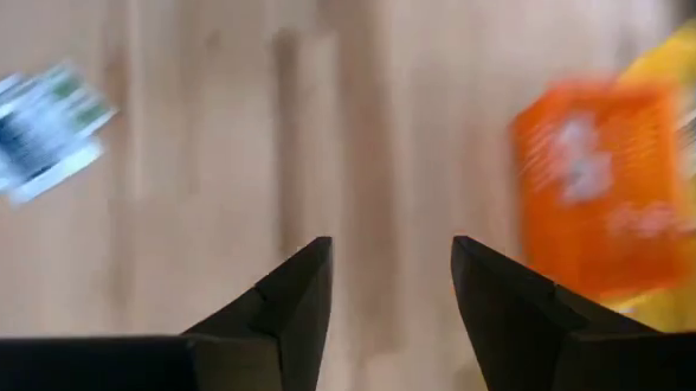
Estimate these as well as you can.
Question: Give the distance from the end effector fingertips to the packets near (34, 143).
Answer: 0.230 meters

